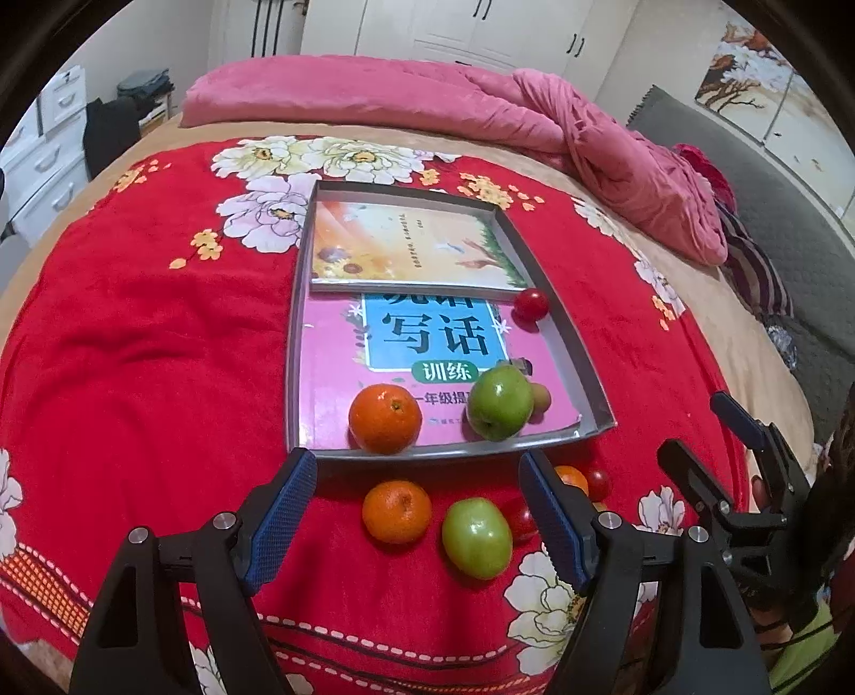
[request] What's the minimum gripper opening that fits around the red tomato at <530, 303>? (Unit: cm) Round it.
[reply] 3 centimetres
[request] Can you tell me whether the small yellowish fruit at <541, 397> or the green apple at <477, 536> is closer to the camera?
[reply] the green apple
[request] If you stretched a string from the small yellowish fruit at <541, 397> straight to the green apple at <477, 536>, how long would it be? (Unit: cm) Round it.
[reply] 11 centimetres
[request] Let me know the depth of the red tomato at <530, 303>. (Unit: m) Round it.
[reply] 0.28 metres
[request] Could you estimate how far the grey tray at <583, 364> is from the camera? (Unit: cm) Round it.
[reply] 26 centimetres
